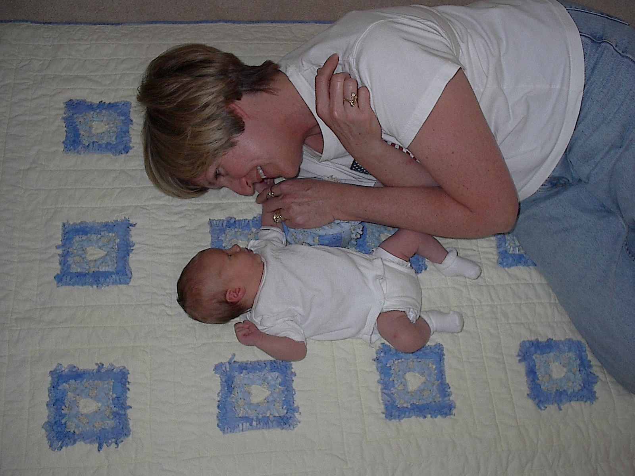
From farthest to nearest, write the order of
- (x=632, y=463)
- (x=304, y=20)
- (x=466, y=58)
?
1. (x=304, y=20)
2. (x=632, y=463)
3. (x=466, y=58)

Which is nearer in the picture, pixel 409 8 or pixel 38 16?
pixel 409 8

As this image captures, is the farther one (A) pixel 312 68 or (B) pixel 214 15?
(B) pixel 214 15

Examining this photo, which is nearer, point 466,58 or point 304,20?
point 466,58

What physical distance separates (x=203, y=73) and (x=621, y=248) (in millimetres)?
898

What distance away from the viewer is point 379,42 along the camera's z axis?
0.94 m

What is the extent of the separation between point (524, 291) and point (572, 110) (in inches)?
16.8

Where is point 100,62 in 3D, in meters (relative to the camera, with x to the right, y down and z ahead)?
(-0.55, -0.44, 1.43)

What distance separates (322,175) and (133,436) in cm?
67

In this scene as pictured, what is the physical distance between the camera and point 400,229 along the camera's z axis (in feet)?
4.13

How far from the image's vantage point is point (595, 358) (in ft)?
4.14

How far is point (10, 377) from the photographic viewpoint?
1.13m

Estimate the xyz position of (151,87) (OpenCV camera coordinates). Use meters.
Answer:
(-0.30, -0.28, 1.04)

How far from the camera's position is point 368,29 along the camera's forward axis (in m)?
0.97

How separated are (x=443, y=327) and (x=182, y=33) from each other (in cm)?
100

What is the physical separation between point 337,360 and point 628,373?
604 millimetres

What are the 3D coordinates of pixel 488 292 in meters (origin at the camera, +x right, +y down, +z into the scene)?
(0.39, 0.13, 1.29)

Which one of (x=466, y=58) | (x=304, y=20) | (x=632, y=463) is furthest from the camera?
(x=304, y=20)

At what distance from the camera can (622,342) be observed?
1146 mm

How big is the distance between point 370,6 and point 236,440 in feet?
4.54

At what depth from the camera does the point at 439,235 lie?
1.14 metres

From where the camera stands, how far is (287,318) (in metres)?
1.16

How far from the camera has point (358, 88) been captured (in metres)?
0.98
